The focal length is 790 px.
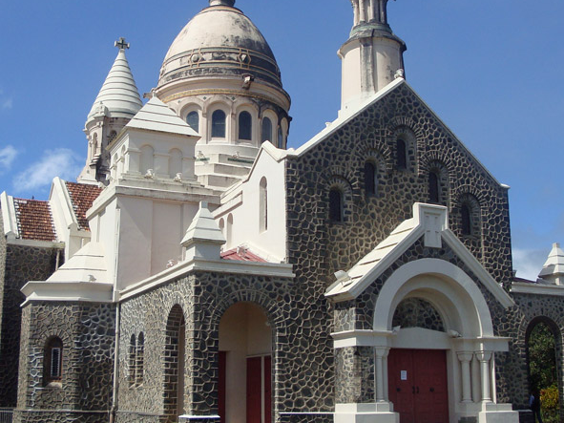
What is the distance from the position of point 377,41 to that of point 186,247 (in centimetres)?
1099

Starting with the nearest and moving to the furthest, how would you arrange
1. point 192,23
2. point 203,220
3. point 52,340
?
point 203,220
point 52,340
point 192,23

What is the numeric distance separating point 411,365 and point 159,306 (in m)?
6.80

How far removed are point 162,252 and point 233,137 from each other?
803cm

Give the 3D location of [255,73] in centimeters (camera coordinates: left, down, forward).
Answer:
(112, -579, 3296)

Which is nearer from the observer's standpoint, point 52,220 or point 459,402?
point 459,402

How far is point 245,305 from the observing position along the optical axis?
22812 mm

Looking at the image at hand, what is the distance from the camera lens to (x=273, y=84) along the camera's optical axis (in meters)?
33.5

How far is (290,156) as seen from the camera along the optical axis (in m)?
21.1

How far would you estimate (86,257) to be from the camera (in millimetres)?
24930

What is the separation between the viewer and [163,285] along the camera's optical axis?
20827mm

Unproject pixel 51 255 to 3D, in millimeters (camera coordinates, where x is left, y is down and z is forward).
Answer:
(8303, 1575, 28431)

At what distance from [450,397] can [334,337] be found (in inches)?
143

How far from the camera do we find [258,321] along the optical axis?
22332 mm

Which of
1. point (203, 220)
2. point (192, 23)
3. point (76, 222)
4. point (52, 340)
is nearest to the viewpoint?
point (203, 220)

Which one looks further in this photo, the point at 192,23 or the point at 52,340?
the point at 192,23

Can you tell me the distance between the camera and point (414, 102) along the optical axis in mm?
23568

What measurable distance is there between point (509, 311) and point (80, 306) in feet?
41.1

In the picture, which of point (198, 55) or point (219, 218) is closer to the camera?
point (219, 218)

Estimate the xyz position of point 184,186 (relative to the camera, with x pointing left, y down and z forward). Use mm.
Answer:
(3257, -832, 26450)

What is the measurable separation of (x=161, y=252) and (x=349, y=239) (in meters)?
6.72

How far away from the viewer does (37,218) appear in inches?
1185

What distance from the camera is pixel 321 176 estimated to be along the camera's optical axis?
21.6 metres
